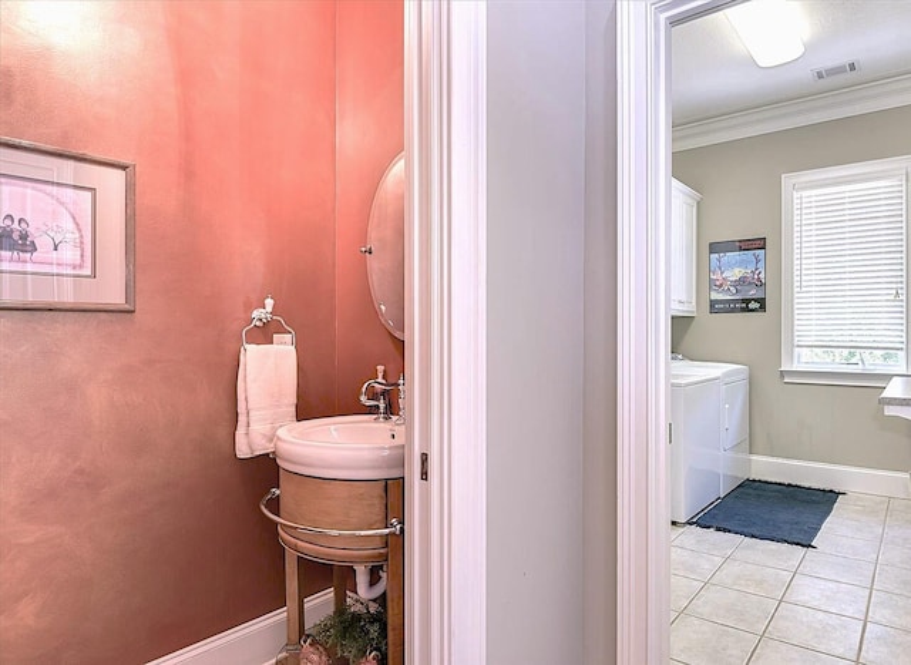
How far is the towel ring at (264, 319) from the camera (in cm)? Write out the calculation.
Edges: (241, 334), (296, 334)
Physical span: about 19.4 cm
Span in the image = 296 - 241 = 55 px
Focal length: about 580 px
Depth = focal length * physical span / span in the image = 580 * 19.4 / 55 = 204.6 cm
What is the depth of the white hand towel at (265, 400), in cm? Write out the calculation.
Edges: (269, 344), (264, 454)
Physical span: about 37.1 cm
Span in the image = sqrt((269 - 264)^2 + (454 - 344)^2) = 110 px
Depth = focal length * physical span / span in the image = 580 * 37.1 / 110 = 195.6 cm
